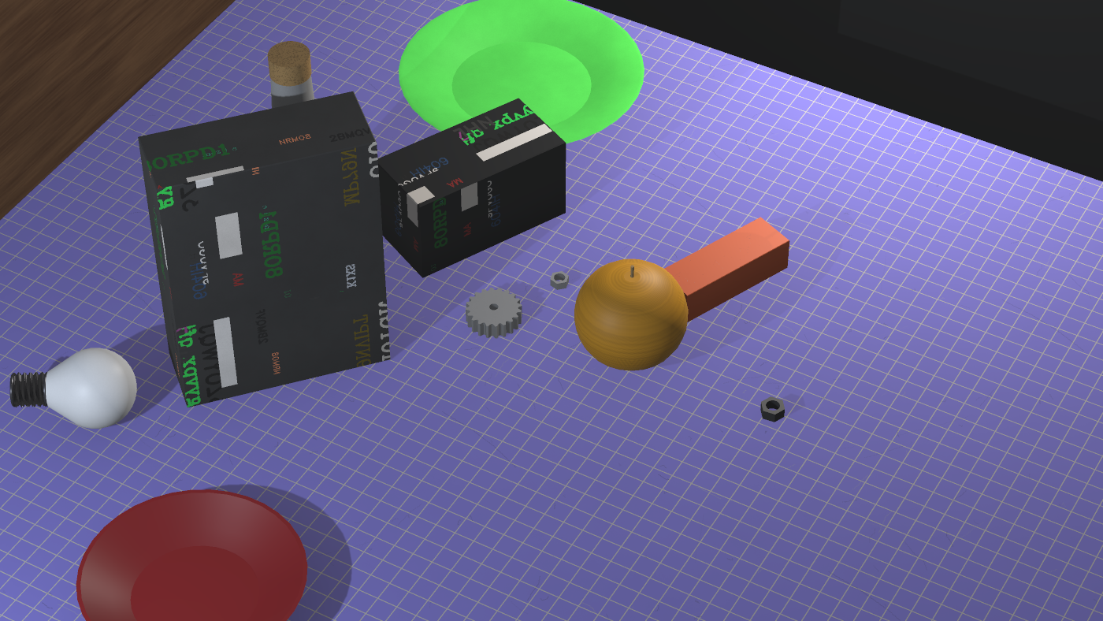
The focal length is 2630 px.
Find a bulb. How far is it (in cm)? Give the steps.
Position in the image: (81, 388)
Endpoints: (64, 416), (84, 349)
Size in the image = √((84 − 64)² + (416 − 349)²) = 70 px
Actual size ≈ 5.0 cm
Distance from the camera = focal length × actual size ÷ size in the image = 2630 × 5.0 ÷ 70 = 187.9 cm
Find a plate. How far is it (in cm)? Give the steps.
Position in the image: (523, 61)
Endpoints: (401, 55), (643, 79)
Size in the image = √((643 − 401)² + (79 − 55)²) = 243 px
Actual size ≈ 20.3 cm
Distance from the camera = focal length × actual size ÷ size in the image = 2630 × 20.3 ÷ 243 = 219.7 cm
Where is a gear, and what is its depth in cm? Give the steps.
Position in the image: (493, 313)
Endpoints: (466, 312), (521, 312)
Size in the image = 521 − 466 = 55 px
Actual size ≈ 4.2 cm
Distance from the camera = focal length × actual size ÷ size in the image = 2630 × 4.2 ÷ 55 = 200.8 cm
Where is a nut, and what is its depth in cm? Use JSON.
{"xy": [559, 277], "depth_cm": 202.5}
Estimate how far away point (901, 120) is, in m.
2.164
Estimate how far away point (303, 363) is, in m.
1.937
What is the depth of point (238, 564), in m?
1.816
